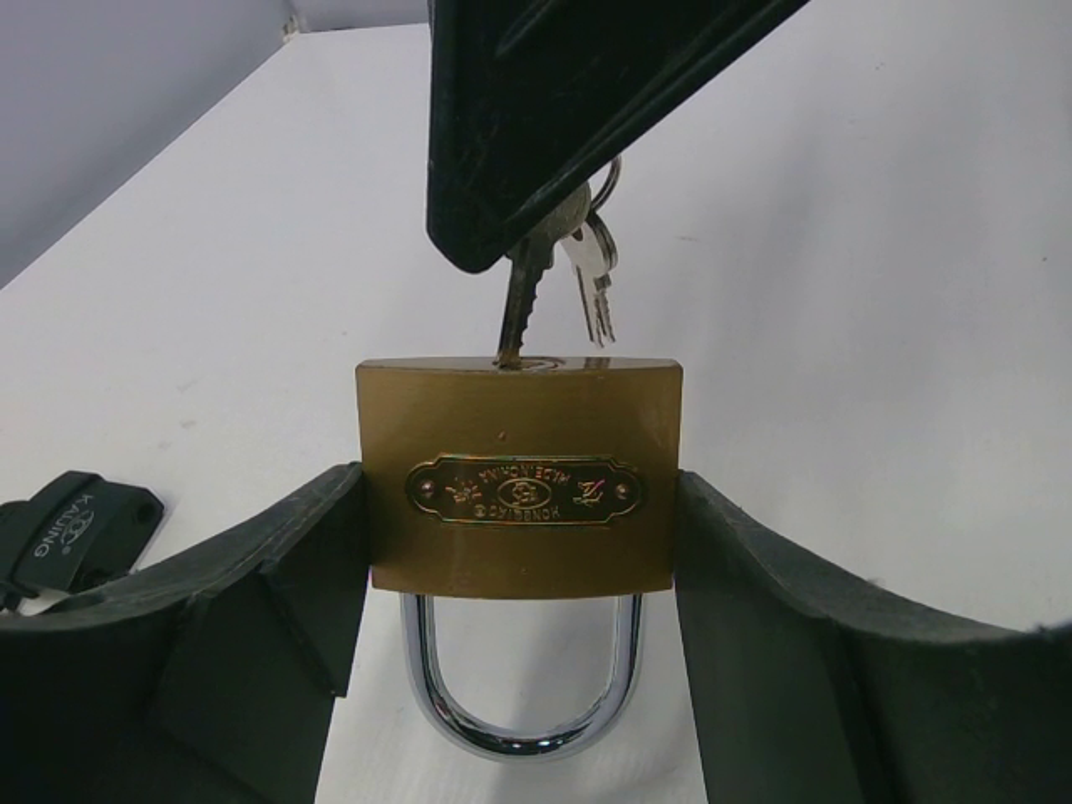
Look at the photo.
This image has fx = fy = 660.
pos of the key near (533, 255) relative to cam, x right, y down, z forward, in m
(-0.002, -0.030, 0.129)
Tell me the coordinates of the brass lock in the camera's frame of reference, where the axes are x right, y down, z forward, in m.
(-0.004, 0.015, 0.132)
